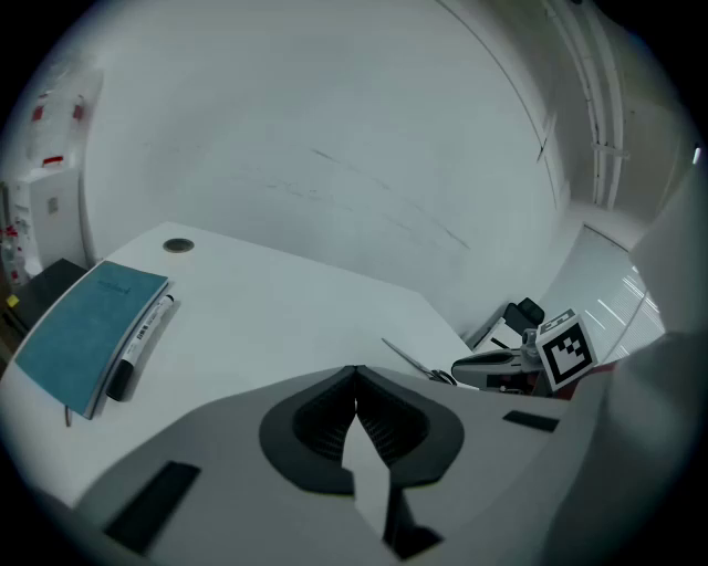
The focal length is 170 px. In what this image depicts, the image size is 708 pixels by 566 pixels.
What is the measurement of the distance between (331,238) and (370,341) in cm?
47.5

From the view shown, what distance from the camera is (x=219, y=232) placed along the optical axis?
505 mm

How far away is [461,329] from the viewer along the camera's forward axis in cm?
141.5

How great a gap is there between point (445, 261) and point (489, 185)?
52.4 cm

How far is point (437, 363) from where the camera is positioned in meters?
0.325

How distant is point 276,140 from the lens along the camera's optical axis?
1.367 feet

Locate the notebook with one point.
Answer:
[90,328]

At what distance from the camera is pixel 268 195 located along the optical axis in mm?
503

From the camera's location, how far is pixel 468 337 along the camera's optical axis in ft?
5.193

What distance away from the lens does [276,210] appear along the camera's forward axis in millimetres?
539

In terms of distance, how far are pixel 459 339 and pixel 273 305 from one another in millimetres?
544

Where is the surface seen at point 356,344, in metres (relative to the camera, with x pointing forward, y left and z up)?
(0.275, -0.005, -0.103)

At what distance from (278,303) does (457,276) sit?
43.63 inches

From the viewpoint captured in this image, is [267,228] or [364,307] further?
[267,228]

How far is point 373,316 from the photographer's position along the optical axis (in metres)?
0.370

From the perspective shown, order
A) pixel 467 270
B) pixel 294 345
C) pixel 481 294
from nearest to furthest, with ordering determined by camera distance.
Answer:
pixel 294 345, pixel 467 270, pixel 481 294

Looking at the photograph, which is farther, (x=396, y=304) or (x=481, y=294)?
(x=481, y=294)

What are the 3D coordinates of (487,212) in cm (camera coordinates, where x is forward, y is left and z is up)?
(80.4, -80.6, 43.0)

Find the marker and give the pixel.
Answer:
(141, 345)
